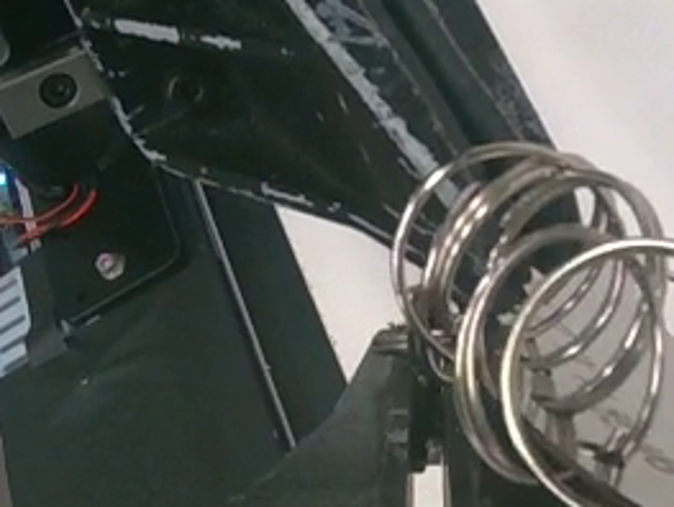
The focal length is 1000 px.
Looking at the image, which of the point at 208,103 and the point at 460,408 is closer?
the point at 460,408

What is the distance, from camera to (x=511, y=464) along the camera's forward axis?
0.092 m

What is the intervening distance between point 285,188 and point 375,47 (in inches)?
1.41

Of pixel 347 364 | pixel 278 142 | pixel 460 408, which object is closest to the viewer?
pixel 460 408

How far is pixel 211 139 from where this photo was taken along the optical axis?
150 mm

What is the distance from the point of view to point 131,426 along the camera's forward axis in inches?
18.15

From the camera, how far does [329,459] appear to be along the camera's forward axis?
0.095 meters

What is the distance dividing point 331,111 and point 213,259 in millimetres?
358

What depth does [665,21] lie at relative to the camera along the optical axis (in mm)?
442

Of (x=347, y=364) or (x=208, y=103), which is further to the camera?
(x=347, y=364)

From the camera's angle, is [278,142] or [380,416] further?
[278,142]

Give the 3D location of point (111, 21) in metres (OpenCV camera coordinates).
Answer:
(-0.032, -0.033, 0.147)

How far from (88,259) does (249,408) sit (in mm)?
123

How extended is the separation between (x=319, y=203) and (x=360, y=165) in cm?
1.1

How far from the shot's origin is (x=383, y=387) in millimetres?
116

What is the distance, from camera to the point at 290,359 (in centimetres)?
44.8

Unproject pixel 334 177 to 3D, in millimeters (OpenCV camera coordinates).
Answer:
(0, -10, 135)

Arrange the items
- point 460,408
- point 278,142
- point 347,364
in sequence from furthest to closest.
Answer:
point 347,364, point 278,142, point 460,408

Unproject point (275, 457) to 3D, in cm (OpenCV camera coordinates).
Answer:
(-2.5, 8.5, 42.6)

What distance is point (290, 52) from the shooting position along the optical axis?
0.132m

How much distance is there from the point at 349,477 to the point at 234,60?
7.3 centimetres

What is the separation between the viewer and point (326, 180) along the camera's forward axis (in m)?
0.136

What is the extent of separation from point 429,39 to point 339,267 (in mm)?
351
